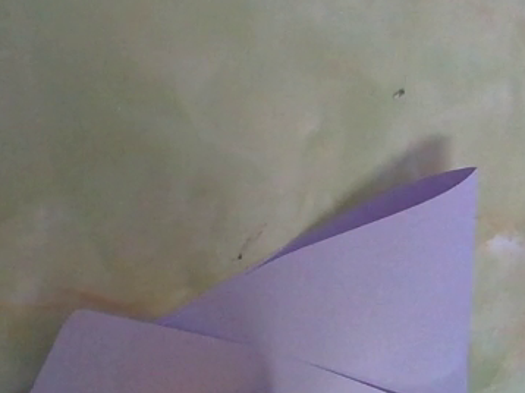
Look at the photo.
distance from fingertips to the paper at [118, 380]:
3 centimetres
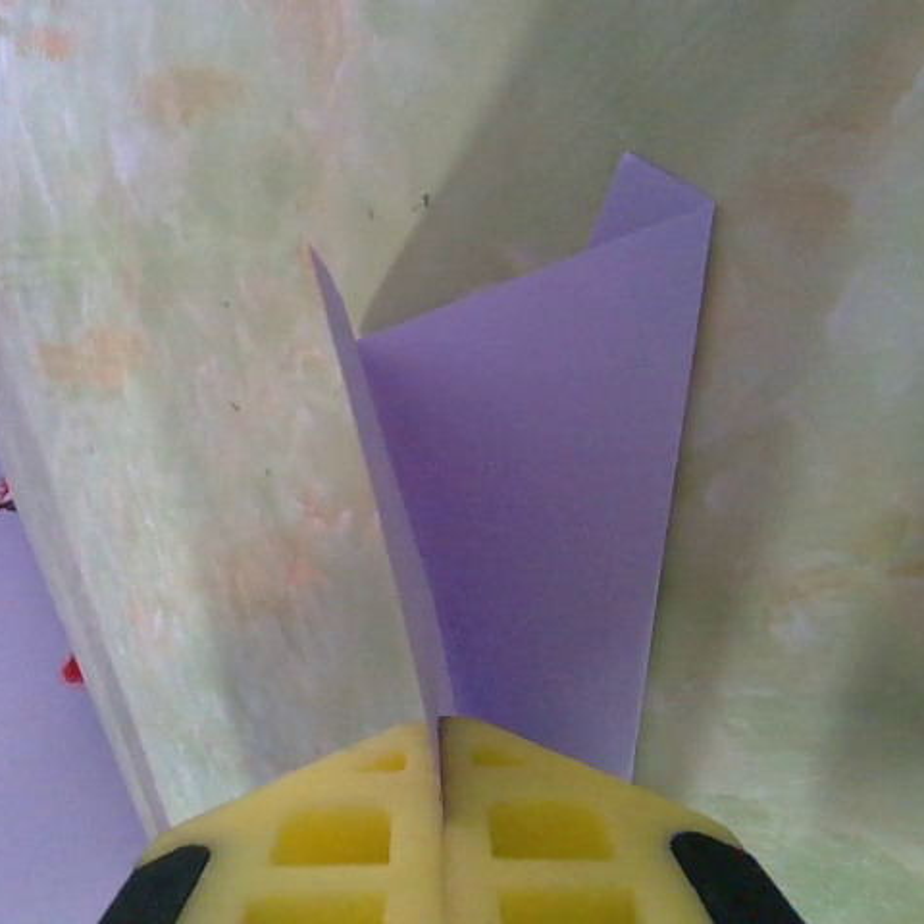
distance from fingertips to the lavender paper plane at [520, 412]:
6 centimetres
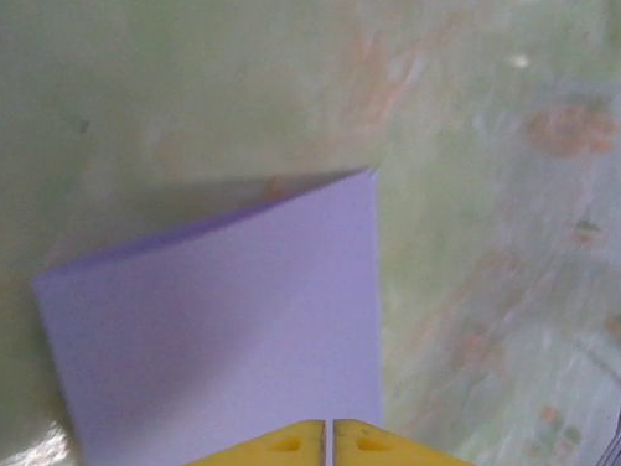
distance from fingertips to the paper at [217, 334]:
4 centimetres
